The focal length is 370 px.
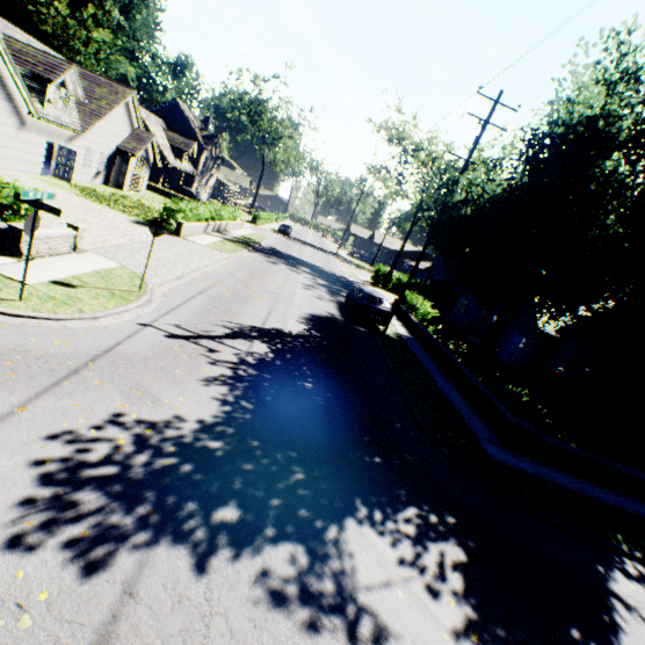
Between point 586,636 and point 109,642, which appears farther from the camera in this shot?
point 586,636

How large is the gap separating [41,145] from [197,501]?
26969mm

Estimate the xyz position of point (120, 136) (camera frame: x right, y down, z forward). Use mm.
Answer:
(-16798, -15363, 30255)

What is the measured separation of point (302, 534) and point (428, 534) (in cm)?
255

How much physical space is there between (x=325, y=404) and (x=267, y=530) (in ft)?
15.2

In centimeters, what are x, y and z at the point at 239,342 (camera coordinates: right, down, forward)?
(-254, 63, 1115)

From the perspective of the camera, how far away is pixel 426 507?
7.30 metres

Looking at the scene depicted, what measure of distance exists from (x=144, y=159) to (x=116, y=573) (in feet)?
127

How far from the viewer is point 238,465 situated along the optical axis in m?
6.18

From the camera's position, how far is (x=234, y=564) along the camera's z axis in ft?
14.9

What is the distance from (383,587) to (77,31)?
70111 millimetres

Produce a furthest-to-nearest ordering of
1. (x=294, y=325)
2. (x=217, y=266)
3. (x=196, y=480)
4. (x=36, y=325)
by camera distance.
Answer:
(x=217, y=266) > (x=294, y=325) > (x=36, y=325) > (x=196, y=480)

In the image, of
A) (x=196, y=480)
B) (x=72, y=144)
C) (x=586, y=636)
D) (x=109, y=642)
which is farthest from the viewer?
(x=72, y=144)

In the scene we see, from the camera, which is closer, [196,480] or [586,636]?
[196,480]

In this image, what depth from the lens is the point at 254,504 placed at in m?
5.56

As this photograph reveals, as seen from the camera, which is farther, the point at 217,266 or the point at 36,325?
the point at 217,266

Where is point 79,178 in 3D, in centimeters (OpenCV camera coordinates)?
(-1819, -1075, 2710)

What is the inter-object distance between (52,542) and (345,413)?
6.75m

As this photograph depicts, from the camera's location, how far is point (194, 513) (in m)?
4.96

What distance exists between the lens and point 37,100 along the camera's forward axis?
21.8 m

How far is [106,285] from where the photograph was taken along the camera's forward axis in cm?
1076

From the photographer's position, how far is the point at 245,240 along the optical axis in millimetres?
32980

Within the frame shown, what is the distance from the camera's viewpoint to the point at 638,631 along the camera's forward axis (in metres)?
6.56
